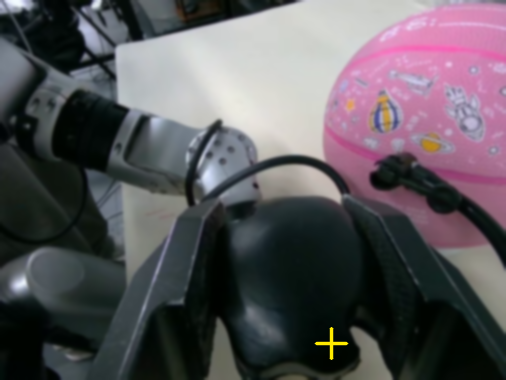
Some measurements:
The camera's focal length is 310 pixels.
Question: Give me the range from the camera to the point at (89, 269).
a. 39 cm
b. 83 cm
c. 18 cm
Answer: a. 39 cm

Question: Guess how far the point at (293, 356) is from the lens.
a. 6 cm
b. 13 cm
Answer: a. 6 cm

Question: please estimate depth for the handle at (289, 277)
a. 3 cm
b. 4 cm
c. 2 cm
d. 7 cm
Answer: d. 7 cm

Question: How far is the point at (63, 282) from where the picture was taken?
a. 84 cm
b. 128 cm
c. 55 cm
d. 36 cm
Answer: d. 36 cm

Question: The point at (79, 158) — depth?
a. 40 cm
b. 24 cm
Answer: b. 24 cm

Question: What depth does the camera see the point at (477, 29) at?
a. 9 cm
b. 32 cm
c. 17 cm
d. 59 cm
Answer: c. 17 cm

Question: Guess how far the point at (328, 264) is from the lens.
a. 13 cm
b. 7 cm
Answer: b. 7 cm

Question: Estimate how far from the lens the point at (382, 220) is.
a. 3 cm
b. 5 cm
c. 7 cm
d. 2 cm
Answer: c. 7 cm

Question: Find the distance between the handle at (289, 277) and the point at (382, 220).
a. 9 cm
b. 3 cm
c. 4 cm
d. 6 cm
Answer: b. 3 cm

